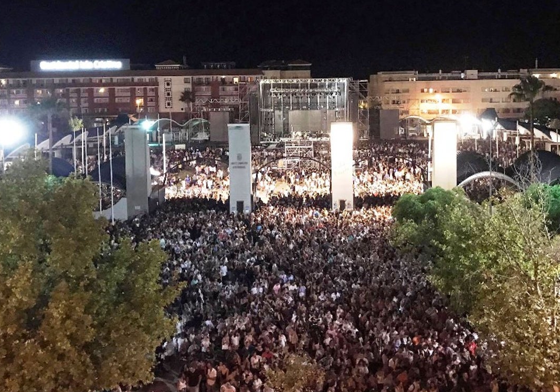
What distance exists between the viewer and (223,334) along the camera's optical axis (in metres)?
14.3

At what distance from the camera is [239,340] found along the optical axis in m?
13.8

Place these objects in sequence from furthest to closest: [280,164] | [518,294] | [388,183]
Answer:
[280,164] → [388,183] → [518,294]

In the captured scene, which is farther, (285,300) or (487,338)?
(285,300)

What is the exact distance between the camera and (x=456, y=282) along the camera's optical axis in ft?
49.1

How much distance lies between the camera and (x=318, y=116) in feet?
186

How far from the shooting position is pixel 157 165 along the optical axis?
41.0 meters

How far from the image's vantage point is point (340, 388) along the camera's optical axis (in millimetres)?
11637

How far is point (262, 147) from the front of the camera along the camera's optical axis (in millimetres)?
51859

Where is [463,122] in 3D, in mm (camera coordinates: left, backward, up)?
(-14601, -60253, 5899)

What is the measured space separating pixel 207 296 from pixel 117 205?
15.9 m

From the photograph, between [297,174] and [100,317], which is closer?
[100,317]

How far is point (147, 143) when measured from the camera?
1294 inches

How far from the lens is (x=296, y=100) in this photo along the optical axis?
57.0 m

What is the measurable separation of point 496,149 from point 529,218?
3520 centimetres

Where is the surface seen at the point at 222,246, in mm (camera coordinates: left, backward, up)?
(1637, -21541, -1456)

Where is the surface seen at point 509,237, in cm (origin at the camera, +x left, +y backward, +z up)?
(-380, -1250, -69)

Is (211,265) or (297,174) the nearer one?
(211,265)

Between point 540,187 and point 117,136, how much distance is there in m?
45.0

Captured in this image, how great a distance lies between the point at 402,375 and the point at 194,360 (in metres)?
3.62

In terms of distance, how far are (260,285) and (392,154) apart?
2714cm

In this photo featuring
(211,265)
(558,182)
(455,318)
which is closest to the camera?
(455,318)

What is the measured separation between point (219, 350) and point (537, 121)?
2367 inches
